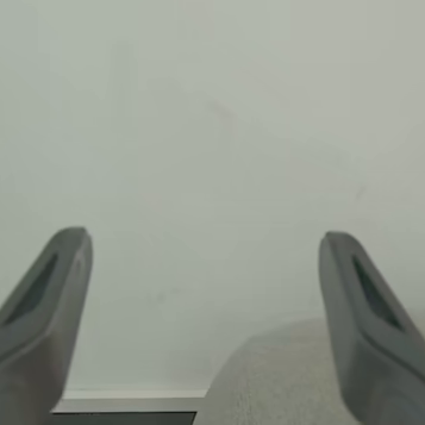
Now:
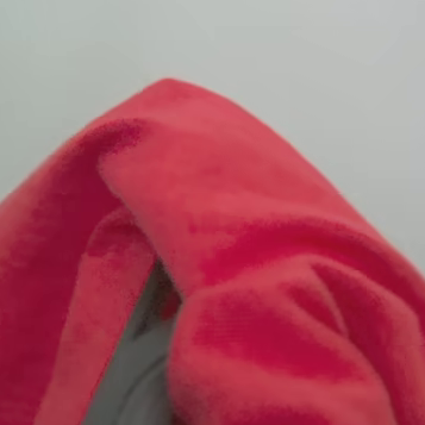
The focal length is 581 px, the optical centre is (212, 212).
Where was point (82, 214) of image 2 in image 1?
moved
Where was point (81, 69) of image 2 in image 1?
out of view
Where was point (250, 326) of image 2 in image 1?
out of view
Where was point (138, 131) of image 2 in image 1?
moved
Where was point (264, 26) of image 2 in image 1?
out of view
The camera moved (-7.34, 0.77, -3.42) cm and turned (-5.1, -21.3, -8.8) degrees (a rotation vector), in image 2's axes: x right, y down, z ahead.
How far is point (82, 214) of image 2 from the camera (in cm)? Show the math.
Match in image 1: it moved, so can't triangulate
Depth by eye ~ 10.3 cm
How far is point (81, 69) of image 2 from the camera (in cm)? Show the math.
Match in image 1: out of view, so can't triangulate
Depth by eye ~ 74.7 cm
